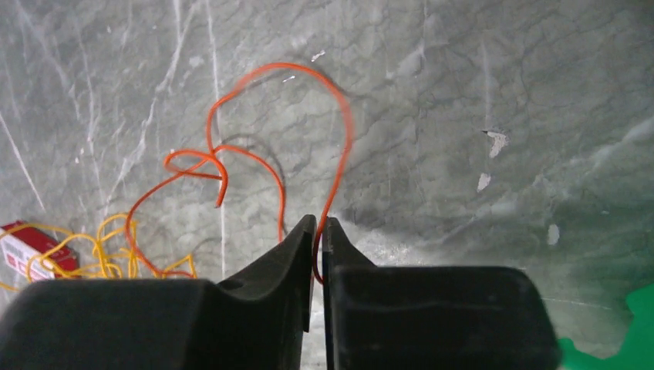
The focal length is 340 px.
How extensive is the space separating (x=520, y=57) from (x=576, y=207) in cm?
5.7

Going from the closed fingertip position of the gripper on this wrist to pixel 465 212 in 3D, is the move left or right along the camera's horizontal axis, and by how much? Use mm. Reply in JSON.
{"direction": "right", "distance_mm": 59}

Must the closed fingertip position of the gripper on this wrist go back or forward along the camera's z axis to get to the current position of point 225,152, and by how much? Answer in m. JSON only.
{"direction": "forward", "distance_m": 0.026}

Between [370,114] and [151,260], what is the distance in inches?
7.23

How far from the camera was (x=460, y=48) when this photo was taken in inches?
4.70

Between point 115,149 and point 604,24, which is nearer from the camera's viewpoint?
point 604,24

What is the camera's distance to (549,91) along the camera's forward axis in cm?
11.3

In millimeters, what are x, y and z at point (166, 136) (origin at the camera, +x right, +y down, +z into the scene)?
(-94, -26, 188)

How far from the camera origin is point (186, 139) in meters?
0.183

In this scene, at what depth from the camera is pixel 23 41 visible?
21.4 cm

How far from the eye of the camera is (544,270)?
0.129 metres

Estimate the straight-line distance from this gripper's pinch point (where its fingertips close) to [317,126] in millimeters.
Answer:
44

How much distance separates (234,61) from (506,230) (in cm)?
14.0

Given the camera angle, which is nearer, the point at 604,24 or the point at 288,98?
the point at 604,24

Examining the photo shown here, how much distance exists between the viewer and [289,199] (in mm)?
167

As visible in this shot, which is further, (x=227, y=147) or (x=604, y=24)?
(x=227, y=147)

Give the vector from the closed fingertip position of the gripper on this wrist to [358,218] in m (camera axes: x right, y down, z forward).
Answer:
(0.017, -0.002, 0.006)

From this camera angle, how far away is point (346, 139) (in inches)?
5.76

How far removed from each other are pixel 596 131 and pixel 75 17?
261 millimetres

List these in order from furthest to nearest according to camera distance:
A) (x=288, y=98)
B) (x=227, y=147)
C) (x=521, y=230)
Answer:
(x=227, y=147)
(x=288, y=98)
(x=521, y=230)

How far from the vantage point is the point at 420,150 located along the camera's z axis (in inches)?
5.32

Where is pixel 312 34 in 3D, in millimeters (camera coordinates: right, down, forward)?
(-8, -62, 139)

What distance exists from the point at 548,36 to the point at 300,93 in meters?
0.095

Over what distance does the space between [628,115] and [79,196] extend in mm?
309

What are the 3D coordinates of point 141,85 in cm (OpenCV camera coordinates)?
(-10.7, -5.5, 18.5)

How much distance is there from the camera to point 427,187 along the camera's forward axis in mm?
138

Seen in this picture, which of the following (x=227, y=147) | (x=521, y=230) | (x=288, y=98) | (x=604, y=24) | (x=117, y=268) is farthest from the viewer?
(x=117, y=268)
